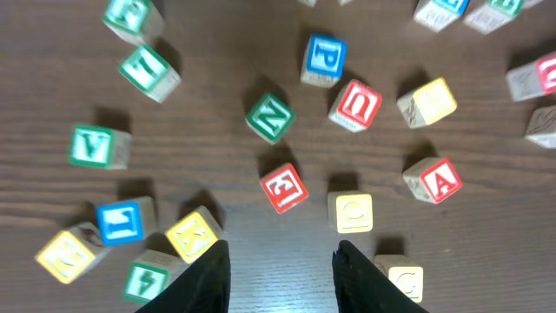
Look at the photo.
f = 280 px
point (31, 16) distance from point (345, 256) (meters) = 0.317
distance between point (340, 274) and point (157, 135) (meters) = 0.212
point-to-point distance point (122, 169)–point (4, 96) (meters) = 0.114
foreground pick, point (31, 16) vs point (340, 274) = point (340, 274)
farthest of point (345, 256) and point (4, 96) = point (4, 96)
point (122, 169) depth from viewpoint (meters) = 0.243
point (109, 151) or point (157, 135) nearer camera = point (109, 151)
